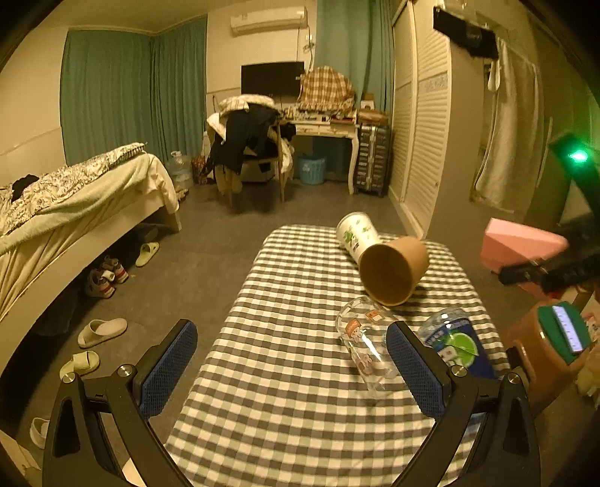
[request] How far into the scene is the point at <191, 348>, counting from the camera?
[reply] approximately 9.8cm
[request] How far into the scene is the point at <476, 286>, counting from the camera?
[reply] approximately 104.7cm
[request] How far into the scene is the point at <300, 289>, counting from the camera?
[reply] approximately 33.2cm
[request] How far into the scene is the point at <156, 97>, counting from the camera?
[reply] approximately 235.2cm
[request] How far into the scene is the point at <356, 120>, counting from the camera?
[reply] approximately 192.1cm
[request] How far into the scene is the point at <449, 214>, counting from the camera?
[reply] approximately 103.3cm
